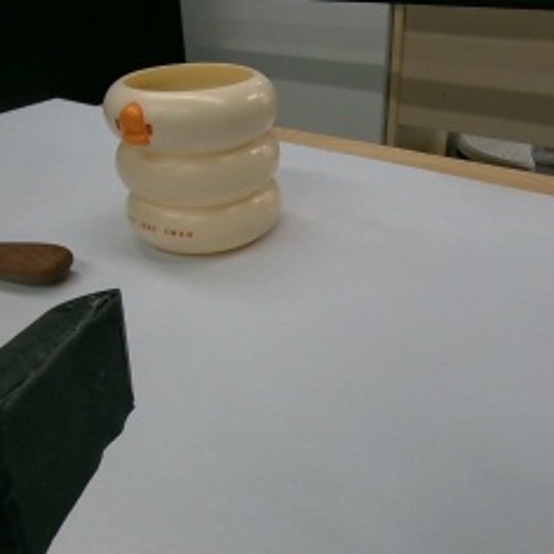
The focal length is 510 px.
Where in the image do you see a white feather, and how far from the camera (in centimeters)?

This photo doesn't show any white feather.

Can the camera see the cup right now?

Yes

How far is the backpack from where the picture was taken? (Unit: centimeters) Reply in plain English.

This photo doesn't show any backpack.

